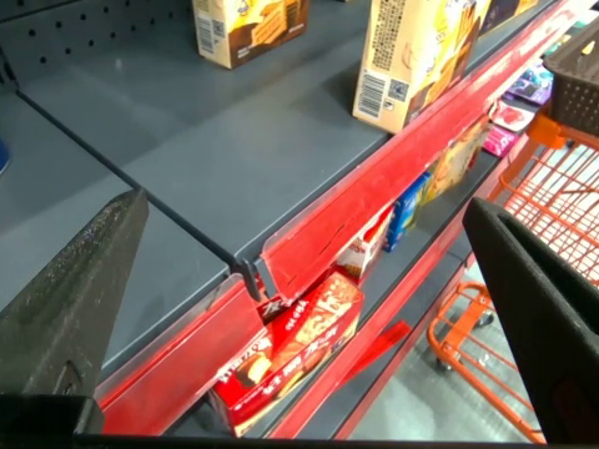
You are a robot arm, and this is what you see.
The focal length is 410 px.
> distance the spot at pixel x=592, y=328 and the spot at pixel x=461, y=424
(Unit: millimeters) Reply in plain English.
Straight line: 1115 millimetres.
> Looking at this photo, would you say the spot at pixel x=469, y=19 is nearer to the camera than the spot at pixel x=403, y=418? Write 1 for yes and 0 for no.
1
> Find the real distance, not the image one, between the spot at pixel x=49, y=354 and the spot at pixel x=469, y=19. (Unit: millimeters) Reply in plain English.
Estimated: 379 millimetres.
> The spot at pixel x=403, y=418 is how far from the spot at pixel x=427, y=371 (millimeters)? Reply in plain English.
They're about 149 millimetres apart.
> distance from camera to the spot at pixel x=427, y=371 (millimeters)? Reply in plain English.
The depth is 1111 millimetres.
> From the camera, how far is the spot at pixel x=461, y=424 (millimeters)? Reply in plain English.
Depth: 1032 millimetres.
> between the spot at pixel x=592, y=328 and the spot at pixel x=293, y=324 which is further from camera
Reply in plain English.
The spot at pixel x=293, y=324 is further away.
